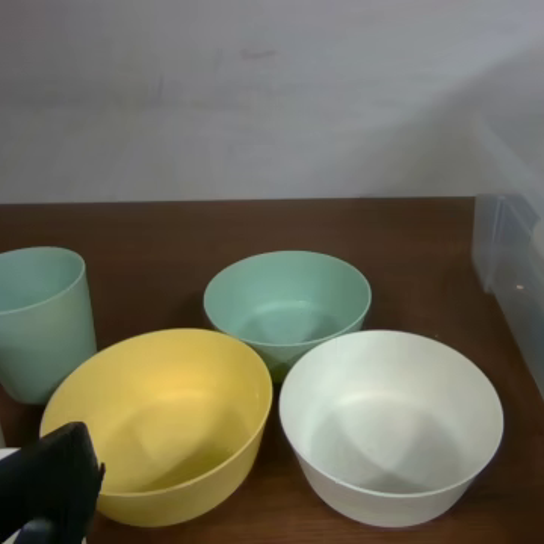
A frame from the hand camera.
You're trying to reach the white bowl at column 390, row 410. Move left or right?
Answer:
Right, as far as I can tell.
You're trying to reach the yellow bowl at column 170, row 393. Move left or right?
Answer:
Left, as far as I can tell.
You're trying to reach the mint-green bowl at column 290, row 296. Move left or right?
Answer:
Left, as far as I can tell.
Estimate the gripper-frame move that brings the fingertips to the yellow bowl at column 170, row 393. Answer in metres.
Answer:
In the tool frame, the offset from the fingertips to the yellow bowl at column 170, row 393 is 0.109 m to the left, 0.140 m down and 0.182 m forward.
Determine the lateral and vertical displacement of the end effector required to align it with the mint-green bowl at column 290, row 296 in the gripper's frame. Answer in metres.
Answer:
Go 0.039 m to the left and 0.129 m down.
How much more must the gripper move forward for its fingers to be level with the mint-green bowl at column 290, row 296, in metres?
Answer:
0.293 m along the approach axis.
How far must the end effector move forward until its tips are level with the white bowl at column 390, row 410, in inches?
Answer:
The white bowl at column 390, row 410: 6.9 in.
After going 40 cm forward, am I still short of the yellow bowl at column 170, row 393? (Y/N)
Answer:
N
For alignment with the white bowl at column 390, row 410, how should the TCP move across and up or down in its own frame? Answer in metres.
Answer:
The alignment correction needed for the white bowl at column 390, row 410 in the end effector's frame is 0.035 m to the right and 0.147 m down.
